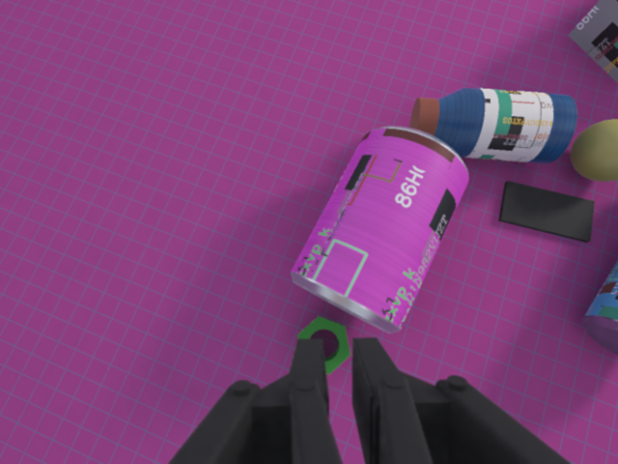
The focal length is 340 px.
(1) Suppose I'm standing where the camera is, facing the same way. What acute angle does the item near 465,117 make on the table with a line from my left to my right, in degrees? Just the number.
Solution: 6
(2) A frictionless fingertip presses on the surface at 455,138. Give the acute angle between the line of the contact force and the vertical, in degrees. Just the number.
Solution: 65
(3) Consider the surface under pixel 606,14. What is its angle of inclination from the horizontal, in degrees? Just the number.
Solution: 90
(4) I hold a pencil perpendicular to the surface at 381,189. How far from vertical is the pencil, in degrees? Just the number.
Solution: 15
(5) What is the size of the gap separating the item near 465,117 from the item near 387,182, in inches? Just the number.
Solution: 0.8
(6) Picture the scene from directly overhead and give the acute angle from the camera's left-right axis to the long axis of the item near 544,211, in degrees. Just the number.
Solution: 15
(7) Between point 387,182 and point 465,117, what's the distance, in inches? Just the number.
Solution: 3.4
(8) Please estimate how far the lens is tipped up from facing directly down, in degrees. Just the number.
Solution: 13
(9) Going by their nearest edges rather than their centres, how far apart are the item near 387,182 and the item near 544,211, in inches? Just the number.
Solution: 1.9
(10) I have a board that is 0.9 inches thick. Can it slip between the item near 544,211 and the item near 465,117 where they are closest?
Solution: no
